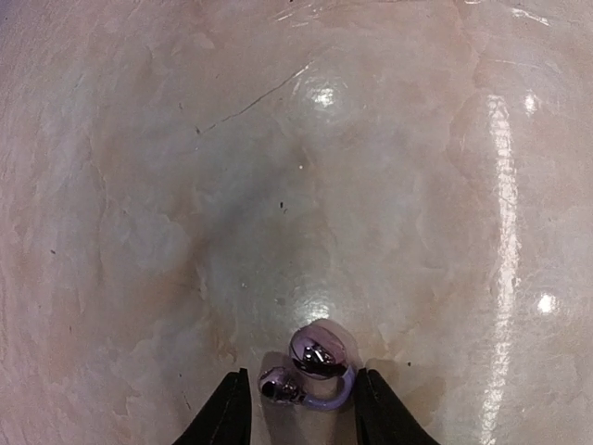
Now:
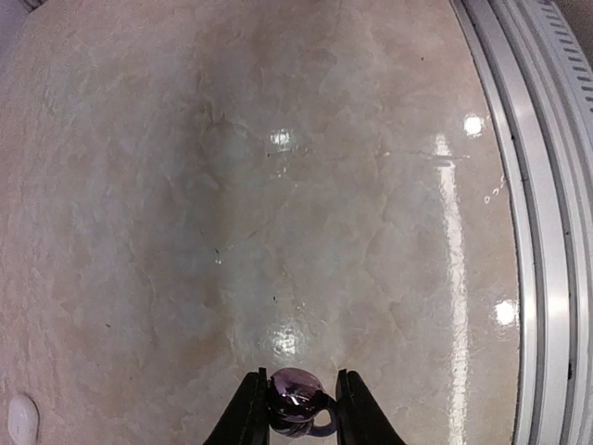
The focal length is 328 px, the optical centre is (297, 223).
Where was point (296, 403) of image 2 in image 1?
on the gripper
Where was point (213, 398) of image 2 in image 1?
[169, 374]
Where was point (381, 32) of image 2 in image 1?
out of view
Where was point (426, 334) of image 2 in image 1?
[551, 289]
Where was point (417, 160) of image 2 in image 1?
[517, 14]
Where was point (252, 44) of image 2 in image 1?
out of view
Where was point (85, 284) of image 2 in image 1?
[39, 197]
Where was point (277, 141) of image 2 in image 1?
out of view
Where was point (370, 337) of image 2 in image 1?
[455, 289]
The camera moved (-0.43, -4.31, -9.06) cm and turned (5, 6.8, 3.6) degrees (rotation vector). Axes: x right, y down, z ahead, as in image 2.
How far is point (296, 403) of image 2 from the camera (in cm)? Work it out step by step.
Same point in image 1: it moves with the camera, so can't triangulate
Depth ≈ 8.3 cm
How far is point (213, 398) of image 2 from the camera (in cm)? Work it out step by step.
Same point in image 1: (169, 374)
Lens distortion: too large to triangulate
Depth ≈ 19.5 cm
